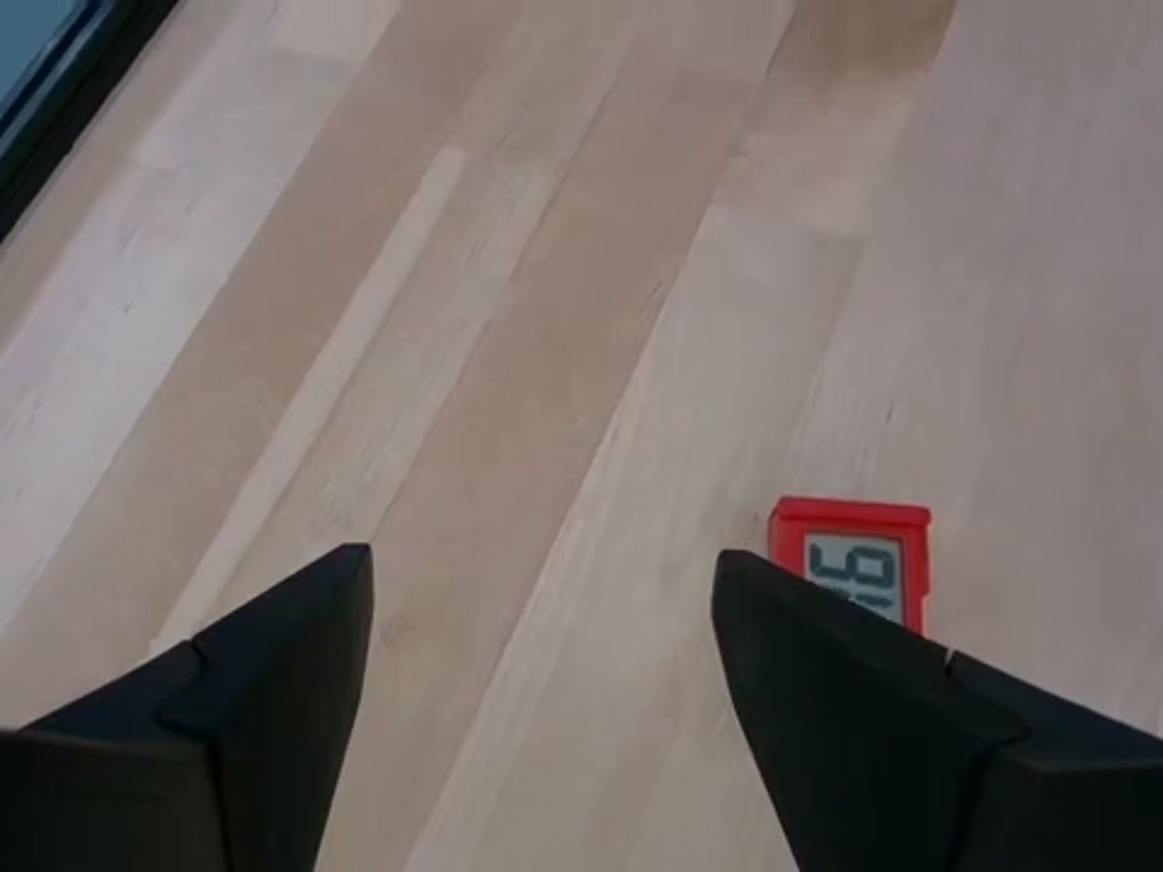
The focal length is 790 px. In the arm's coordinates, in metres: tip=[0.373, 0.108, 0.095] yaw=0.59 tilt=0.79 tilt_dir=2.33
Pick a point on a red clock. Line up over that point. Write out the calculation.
Red clock: at (851, 543)
Spot straight below the gripper: (576, 682)
Error right in the image ≈ 0.069 m
Error up in the image ≈ 0.029 m
Image right, in the arm's axes = (cos(yaw), sin(yaw)) = (cos(0.59), sin(0.59)) = (0.831, 0.556)
Image up, in the arm's axes = (-sin(yaw), cos(yaw)) = (-0.556, 0.831)
Move = error right × image right + error up × image up = 0.069 × (0.831, 0.556) + 0.029 × (-0.556, 0.831) = (0.041, 0.062) m
New position = tip + move = (0.373, 0.108) + (0.041, 0.062) = (0.414, 0.170) m
Distance to move = √(0.041² + 0.062²) = 0.074 m
Lined up before the move (within 0.02 m)? 0.074 ≥ 0.02, so no
